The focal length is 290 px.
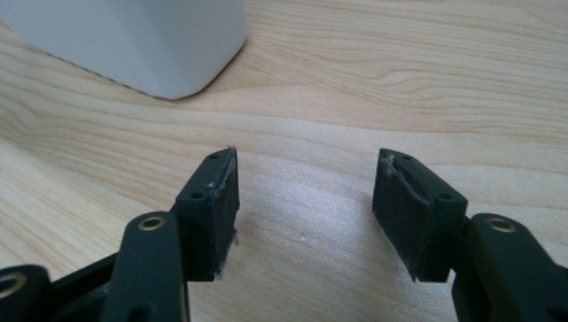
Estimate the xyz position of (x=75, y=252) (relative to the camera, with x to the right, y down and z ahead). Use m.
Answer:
(-0.080, 0.035, 0.111)

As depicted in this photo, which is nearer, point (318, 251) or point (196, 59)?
point (318, 251)

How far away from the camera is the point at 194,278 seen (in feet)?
0.249

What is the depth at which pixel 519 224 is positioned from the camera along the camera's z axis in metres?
0.065

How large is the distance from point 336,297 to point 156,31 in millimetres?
118

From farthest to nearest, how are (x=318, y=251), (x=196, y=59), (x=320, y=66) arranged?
(x=320, y=66), (x=196, y=59), (x=318, y=251)

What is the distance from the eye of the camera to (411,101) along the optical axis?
136 mm

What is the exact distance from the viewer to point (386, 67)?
0.489ft

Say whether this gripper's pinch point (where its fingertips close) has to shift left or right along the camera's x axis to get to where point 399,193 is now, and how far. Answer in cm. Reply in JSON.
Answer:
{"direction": "right", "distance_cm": 2.4}

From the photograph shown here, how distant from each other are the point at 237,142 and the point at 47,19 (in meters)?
0.106

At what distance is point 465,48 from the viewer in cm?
15.2

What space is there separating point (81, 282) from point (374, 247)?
86 millimetres

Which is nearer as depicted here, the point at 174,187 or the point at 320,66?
the point at 174,187

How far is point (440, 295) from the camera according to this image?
0.094 metres

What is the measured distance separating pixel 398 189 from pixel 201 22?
0.106 m

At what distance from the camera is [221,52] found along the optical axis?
14.6 cm

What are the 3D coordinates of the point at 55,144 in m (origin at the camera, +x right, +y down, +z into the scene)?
(-0.111, -0.008, 0.141)

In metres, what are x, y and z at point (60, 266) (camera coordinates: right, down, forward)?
(-0.084, 0.040, 0.109)

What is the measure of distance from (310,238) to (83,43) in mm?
136

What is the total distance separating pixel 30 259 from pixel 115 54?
0.089 meters

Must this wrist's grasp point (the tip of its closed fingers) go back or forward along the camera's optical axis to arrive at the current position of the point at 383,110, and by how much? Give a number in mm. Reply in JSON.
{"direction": "forward", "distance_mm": 22}

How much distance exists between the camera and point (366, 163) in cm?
12.1

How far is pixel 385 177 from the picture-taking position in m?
0.089

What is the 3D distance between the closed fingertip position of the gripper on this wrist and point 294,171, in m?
0.011

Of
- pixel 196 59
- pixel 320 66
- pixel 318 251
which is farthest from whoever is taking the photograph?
pixel 320 66

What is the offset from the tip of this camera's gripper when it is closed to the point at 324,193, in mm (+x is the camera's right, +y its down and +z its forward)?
(8, 7, 3)

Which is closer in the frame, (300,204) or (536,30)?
(300,204)
